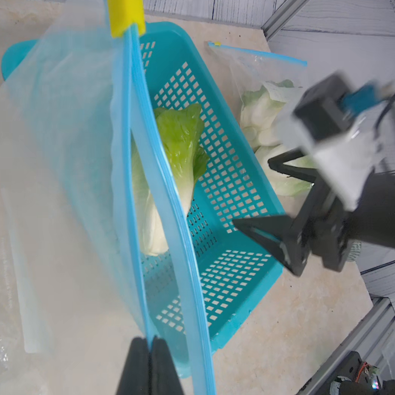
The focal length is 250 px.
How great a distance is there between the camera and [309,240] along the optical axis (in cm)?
23.7

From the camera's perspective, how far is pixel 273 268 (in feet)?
1.160

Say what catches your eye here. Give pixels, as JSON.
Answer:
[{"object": "clear plastic zipper bag", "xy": [68, 140]}, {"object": "yellow slider", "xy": [126, 5]}]

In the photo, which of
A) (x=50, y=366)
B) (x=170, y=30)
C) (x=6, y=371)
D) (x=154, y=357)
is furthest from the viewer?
(x=170, y=30)

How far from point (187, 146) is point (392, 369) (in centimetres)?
69.1

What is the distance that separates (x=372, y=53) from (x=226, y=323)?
62.6cm

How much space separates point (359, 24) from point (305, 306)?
0.561 m

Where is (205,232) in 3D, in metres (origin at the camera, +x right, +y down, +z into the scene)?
(0.008, 0.054, 0.423)

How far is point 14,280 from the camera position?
24.1cm

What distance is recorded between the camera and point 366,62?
0.641 m

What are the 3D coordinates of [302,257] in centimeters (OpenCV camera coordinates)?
(8.5, 4.8, 24.0)

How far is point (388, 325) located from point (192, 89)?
688 millimetres

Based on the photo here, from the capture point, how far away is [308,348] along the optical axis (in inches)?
20.45

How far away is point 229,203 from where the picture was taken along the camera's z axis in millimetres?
418

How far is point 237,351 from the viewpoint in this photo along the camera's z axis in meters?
0.413

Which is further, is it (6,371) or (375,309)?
(375,309)

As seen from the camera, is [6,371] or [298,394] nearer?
[6,371]

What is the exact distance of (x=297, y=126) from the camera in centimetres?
19.7
